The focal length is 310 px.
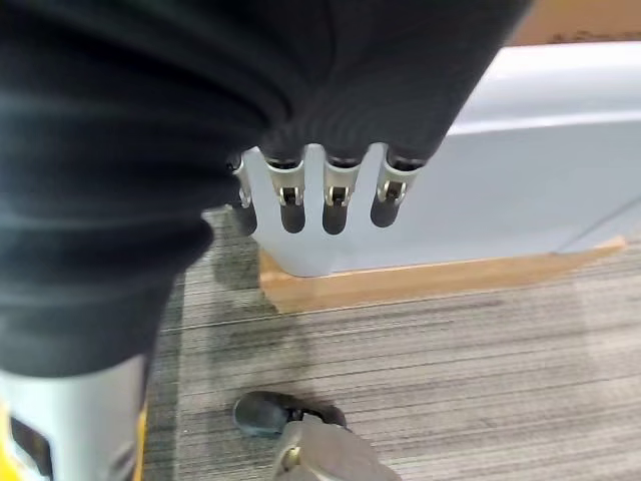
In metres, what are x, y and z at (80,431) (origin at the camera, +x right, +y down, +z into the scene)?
(-0.062, 0.048, 0.087)

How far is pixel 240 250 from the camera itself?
2.121ft

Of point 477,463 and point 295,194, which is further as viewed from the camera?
point 477,463

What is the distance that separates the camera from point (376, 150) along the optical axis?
16.8 cm

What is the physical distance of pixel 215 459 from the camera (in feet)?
1.730

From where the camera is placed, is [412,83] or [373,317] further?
[373,317]

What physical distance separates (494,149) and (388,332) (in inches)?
17.37

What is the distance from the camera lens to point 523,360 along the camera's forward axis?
22.46 inches

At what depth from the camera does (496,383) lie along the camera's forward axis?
558 millimetres

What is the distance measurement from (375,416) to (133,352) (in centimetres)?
53.6

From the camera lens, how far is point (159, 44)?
46 millimetres

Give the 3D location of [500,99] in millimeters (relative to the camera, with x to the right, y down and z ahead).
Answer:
(97, -78, 158)

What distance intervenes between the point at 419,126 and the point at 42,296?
0.338 feet

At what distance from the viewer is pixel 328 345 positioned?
57.4 centimetres

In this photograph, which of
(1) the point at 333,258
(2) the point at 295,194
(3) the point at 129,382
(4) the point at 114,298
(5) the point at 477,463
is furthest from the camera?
(5) the point at 477,463

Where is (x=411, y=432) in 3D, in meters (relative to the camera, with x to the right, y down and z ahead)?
(0.176, 0.292, 0.528)

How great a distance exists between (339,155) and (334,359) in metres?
0.503

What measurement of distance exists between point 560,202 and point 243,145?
1.019 ft

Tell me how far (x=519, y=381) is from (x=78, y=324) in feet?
2.240

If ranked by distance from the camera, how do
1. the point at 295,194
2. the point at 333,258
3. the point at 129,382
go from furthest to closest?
the point at 333,258, the point at 295,194, the point at 129,382

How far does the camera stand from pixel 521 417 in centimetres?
54.0

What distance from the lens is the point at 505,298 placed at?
609 mm
